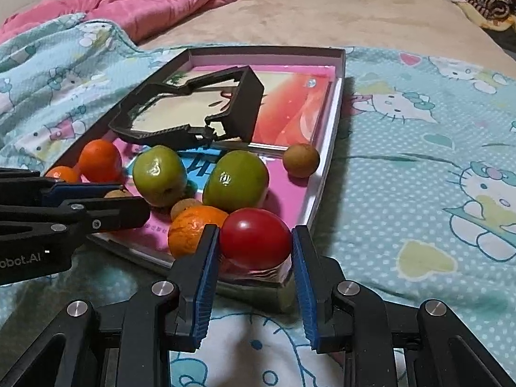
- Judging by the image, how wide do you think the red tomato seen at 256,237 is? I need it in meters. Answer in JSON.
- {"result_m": 0.029}
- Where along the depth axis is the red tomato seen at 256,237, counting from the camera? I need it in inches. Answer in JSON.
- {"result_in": 4.2}
